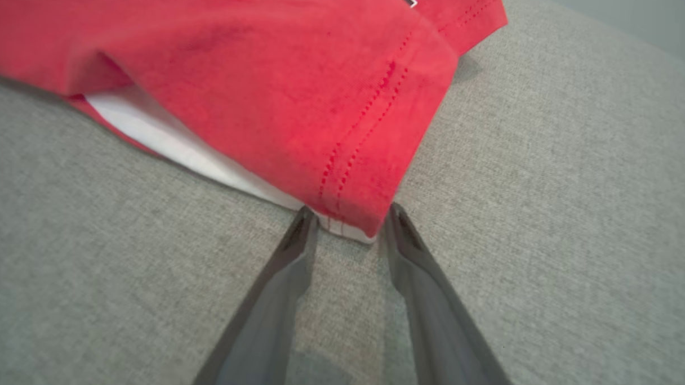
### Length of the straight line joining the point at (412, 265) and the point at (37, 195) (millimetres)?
143

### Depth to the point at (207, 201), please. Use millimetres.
105

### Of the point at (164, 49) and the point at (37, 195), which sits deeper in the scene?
point at (37, 195)

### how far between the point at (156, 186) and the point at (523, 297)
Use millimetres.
142

